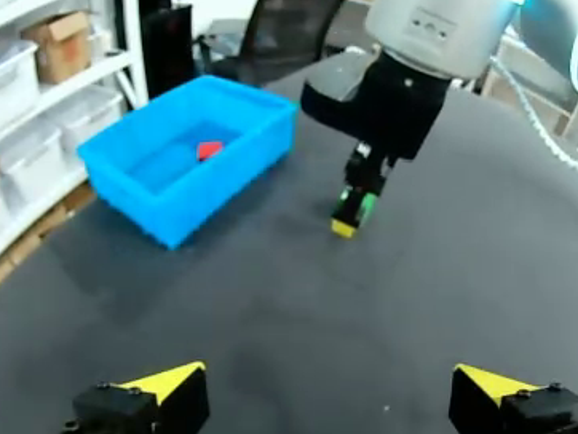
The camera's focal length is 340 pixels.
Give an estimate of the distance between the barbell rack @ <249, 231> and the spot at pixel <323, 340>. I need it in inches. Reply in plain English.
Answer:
No barbell rack in view, so I can't say.
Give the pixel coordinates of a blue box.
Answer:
<179, 198>
